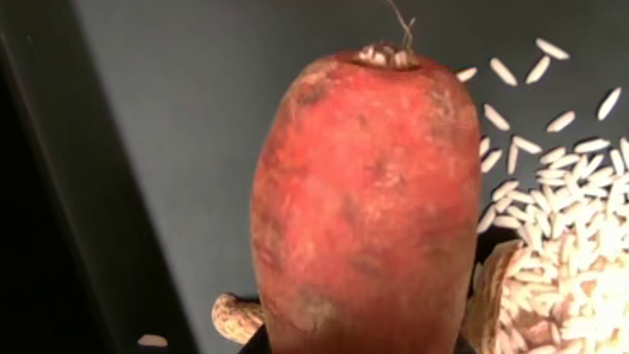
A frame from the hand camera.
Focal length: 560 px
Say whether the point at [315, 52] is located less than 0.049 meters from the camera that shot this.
no
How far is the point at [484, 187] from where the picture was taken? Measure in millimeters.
119 millimeters
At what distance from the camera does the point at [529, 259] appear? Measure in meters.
0.115 meters
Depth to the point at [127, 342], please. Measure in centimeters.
13.3 centimeters
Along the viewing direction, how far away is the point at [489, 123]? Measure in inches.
4.6 inches
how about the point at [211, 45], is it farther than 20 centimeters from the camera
no
